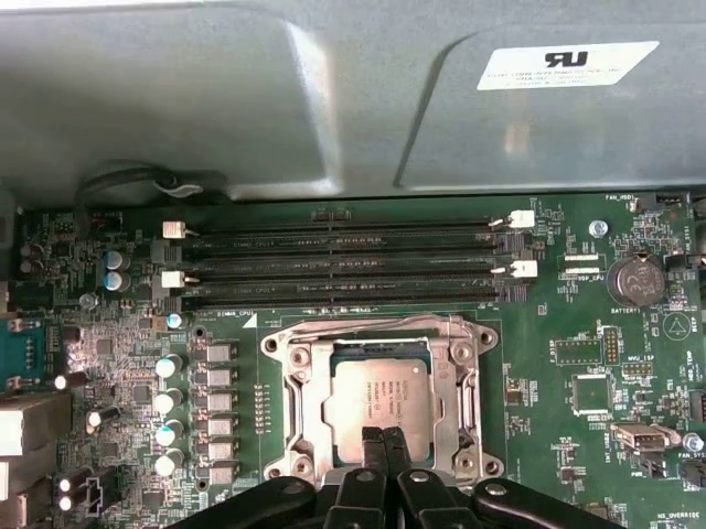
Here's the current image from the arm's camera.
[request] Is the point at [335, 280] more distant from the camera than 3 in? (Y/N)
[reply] Y
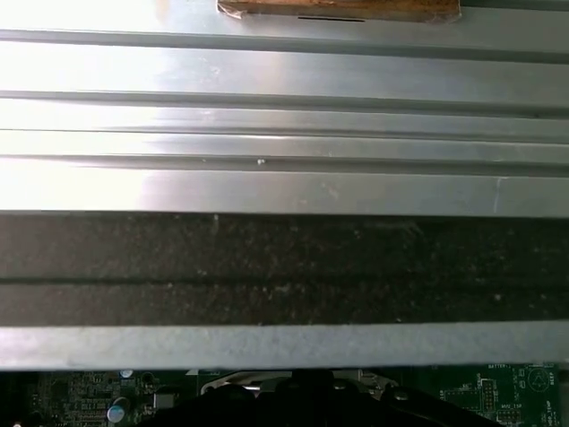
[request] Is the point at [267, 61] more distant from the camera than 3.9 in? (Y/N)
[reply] Y
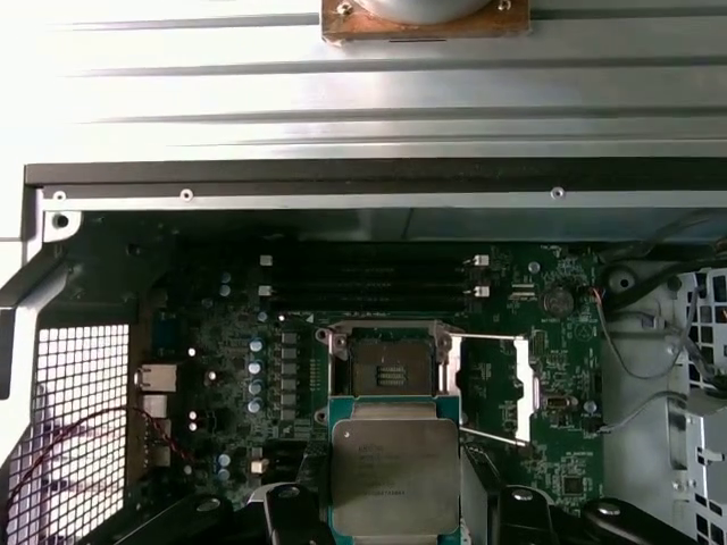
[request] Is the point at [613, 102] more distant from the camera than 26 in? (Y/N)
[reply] N
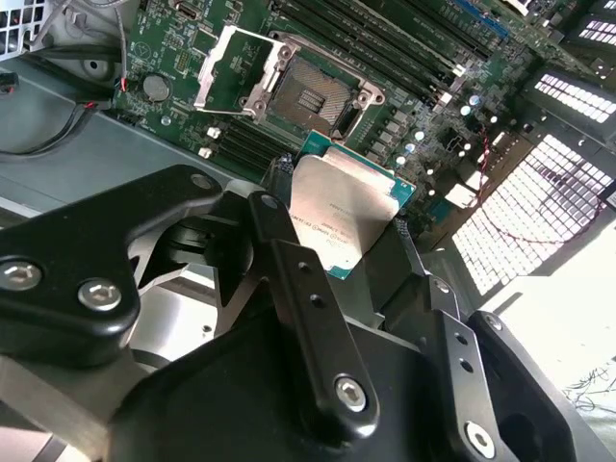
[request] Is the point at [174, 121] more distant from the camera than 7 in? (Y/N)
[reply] Y
